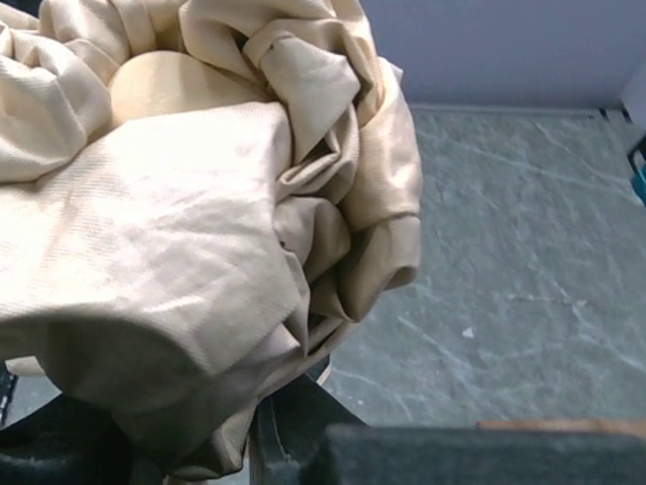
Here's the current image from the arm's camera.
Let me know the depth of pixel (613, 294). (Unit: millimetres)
669

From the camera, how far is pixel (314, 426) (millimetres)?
82

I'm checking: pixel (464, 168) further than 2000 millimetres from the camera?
No.

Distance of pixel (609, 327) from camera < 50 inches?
Yes.

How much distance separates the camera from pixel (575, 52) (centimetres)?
83.1

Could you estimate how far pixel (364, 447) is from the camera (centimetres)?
3.5

